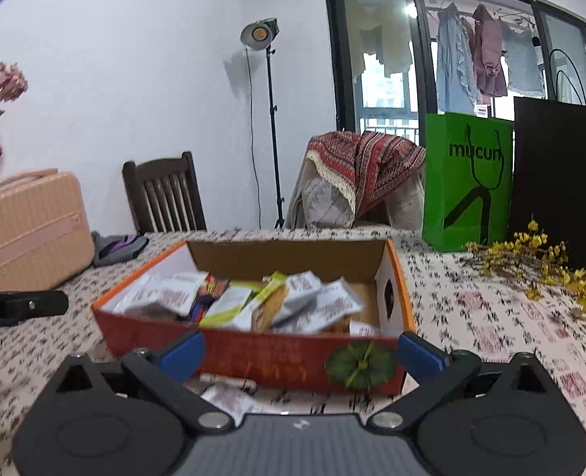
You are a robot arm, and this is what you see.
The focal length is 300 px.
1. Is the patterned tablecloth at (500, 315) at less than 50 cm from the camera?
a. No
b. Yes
b
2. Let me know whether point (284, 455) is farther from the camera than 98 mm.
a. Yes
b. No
b
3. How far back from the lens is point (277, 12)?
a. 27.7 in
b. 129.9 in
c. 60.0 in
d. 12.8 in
c
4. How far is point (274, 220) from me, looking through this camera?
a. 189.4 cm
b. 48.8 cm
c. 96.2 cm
a
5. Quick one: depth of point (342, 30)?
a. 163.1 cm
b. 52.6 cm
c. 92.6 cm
a
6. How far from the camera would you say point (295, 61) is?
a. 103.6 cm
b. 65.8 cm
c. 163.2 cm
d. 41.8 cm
c
